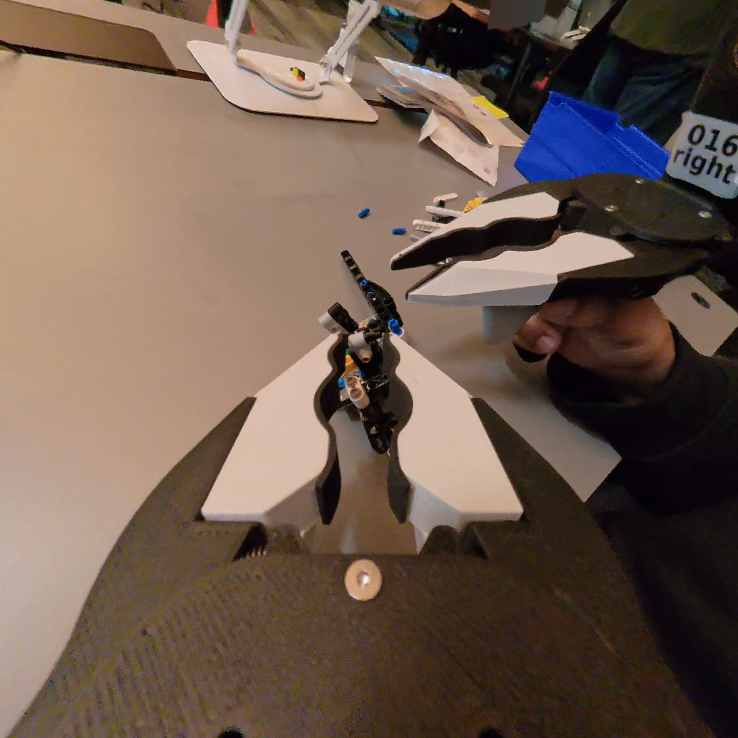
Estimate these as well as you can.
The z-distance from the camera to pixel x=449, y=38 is two hundred two centimetres.
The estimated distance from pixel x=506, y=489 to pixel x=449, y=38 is two hundred ninety-eight centimetres.
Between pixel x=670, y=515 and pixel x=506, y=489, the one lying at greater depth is pixel x=670, y=515.
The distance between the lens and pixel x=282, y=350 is twenty-one centimetres.
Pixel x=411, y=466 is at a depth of seven centimetres.
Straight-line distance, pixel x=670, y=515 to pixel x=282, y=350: thirty-two centimetres.
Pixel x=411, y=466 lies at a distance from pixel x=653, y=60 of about one hundred ninety-four centimetres.
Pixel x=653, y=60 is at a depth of one hundred seventeen centimetres.
